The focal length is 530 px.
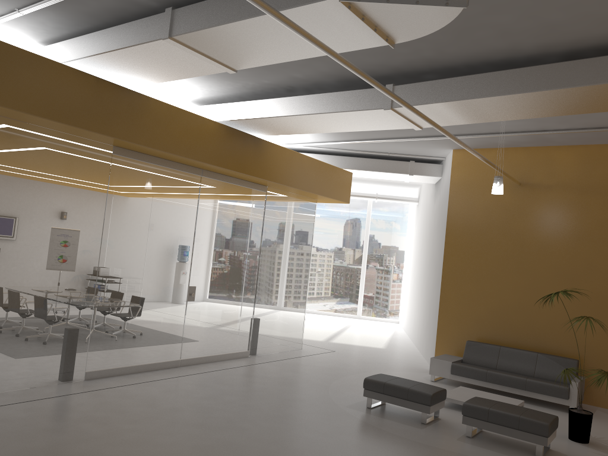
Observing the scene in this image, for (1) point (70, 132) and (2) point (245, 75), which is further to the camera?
(2) point (245, 75)

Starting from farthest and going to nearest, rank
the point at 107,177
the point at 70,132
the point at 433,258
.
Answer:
the point at 433,258, the point at 107,177, the point at 70,132

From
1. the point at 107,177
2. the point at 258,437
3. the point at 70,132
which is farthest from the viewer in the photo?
the point at 107,177

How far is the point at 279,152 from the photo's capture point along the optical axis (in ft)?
31.7

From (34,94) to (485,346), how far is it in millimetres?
8242

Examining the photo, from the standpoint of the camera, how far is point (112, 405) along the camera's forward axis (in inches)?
248

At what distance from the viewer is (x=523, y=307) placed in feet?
31.8

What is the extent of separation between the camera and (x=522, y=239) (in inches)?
387

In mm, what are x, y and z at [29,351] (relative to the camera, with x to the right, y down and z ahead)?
(-3442, 1555, 6614)

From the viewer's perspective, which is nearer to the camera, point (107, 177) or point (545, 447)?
point (545, 447)

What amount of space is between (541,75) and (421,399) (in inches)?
165

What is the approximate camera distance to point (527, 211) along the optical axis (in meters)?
9.83

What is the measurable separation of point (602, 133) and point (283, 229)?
5.90 m

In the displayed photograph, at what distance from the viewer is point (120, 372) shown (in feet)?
25.3

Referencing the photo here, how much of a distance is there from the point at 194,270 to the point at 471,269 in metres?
5.33

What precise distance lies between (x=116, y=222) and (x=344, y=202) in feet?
18.0

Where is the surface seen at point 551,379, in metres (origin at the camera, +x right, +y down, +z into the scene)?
(4.16, 2.55, 8.84)

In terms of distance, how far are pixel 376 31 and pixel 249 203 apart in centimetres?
553

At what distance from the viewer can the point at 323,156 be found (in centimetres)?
1222

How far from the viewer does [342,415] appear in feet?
22.5

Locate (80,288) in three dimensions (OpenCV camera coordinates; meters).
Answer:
(-3.03, 0.82, 7.13)

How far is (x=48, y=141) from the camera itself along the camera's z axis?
263 inches
